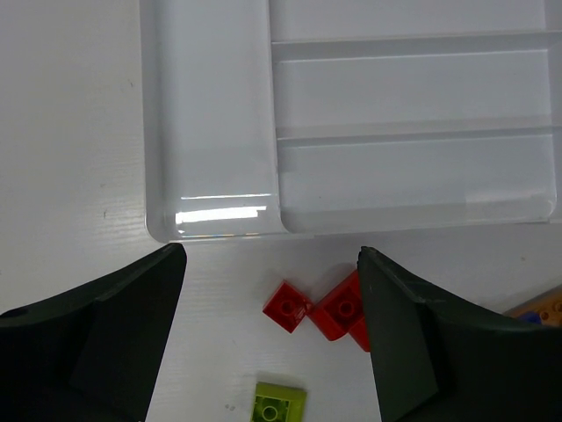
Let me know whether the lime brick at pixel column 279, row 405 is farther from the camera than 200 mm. yes
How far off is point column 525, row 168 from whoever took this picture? 318 mm
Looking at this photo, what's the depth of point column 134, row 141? 314 mm
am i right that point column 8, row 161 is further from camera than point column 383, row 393 yes
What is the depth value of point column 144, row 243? 314 mm
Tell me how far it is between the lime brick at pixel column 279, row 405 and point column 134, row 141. 268 mm
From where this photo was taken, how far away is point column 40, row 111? 312 mm
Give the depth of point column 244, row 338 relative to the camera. 315 mm
